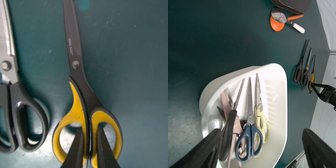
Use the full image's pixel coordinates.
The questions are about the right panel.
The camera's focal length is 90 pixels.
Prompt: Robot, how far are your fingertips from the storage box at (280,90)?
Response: About 126 mm.

